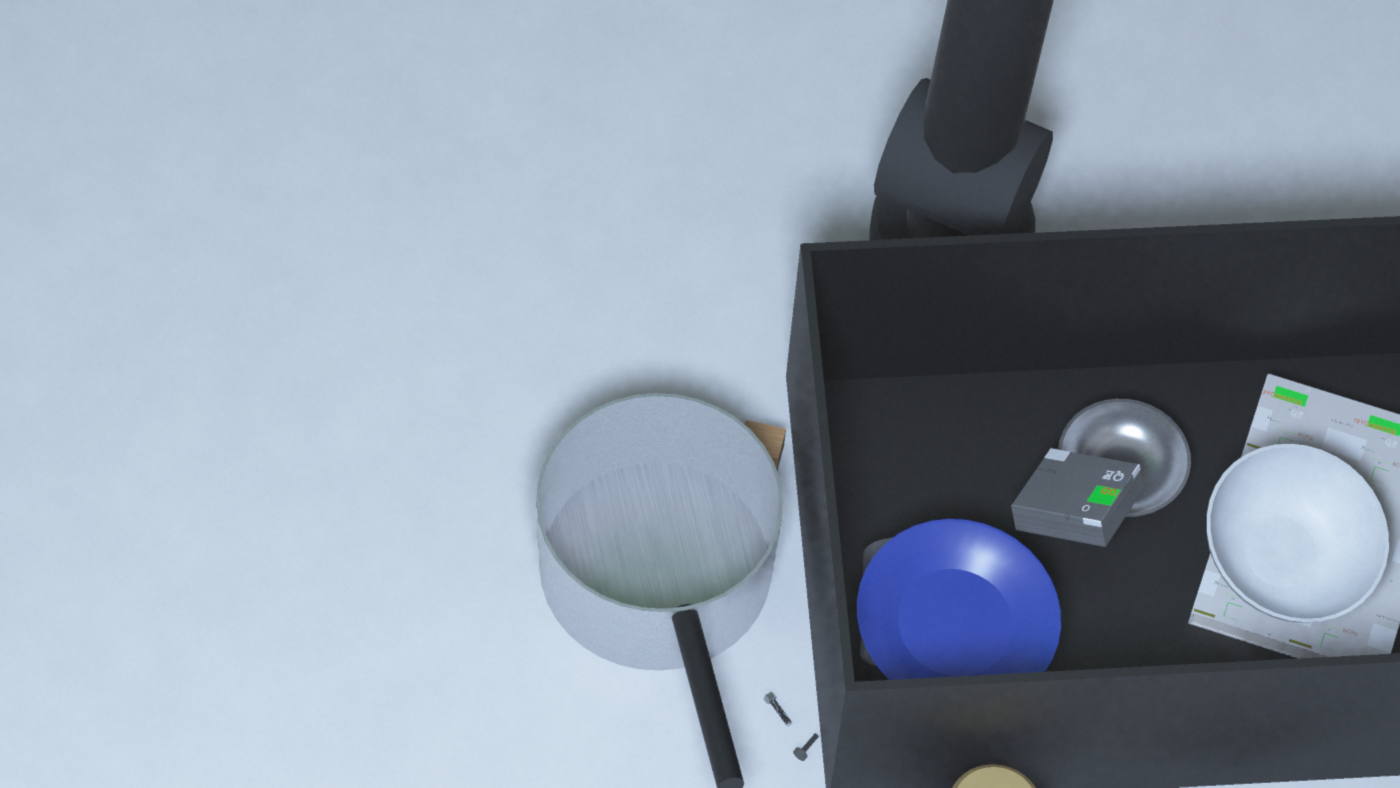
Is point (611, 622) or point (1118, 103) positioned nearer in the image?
point (611, 622)

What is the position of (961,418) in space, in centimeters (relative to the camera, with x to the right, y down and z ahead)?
(22.2, 2.1, 365.9)

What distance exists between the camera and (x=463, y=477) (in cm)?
361.7

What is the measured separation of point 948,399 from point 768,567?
0.886 feet

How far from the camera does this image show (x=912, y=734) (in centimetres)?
337.1

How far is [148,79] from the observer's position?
149.54 inches

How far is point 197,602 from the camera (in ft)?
11.653

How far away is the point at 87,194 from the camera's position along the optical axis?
3739mm

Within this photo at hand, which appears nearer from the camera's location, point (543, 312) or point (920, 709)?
point (920, 709)

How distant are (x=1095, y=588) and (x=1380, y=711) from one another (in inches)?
11.51

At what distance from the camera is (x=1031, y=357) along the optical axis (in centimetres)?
366.4

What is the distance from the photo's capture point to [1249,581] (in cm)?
355.8

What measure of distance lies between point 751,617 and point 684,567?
79 millimetres

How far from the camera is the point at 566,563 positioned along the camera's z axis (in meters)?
3.577

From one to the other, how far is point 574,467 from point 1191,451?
52.7 centimetres

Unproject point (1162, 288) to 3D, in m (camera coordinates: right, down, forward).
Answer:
(0.384, -0.088, 3.577)

